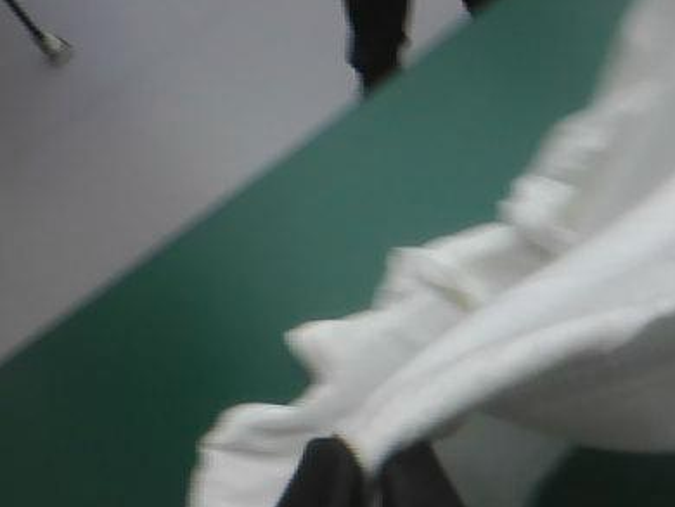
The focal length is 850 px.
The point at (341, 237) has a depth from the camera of 70.9 centimeters.
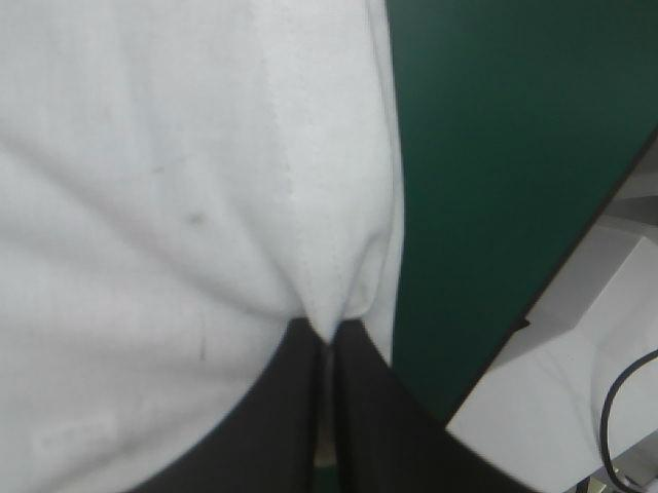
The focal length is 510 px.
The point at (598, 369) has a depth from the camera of 33.3 centimeters.
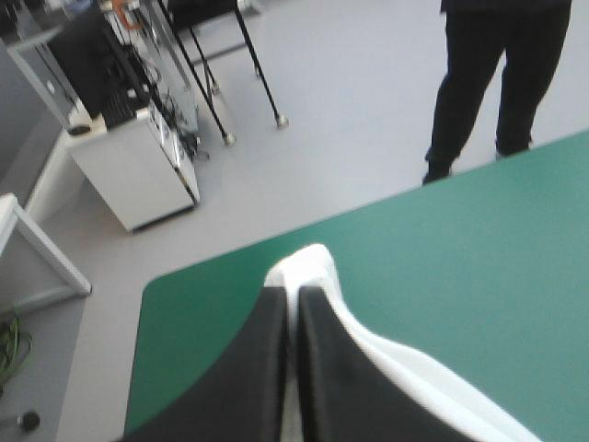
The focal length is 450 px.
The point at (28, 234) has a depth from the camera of 205.4 centimeters.
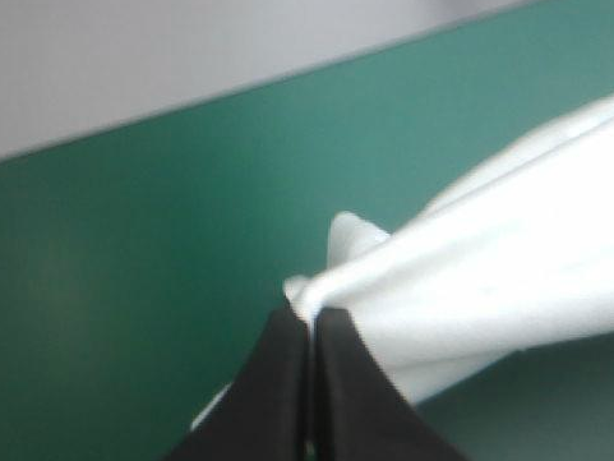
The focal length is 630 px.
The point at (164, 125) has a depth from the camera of 46.1 centimeters.
